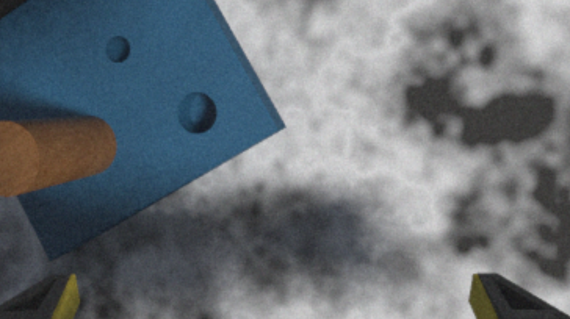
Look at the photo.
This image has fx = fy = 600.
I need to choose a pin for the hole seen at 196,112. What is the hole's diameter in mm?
11 millimeters
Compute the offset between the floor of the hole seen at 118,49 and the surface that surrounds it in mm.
8 millimeters
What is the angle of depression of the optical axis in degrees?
76 deg
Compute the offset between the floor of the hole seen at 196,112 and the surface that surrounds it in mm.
9 millimeters
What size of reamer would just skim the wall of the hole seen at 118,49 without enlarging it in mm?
7 millimeters
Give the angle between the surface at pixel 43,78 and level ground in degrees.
0 deg
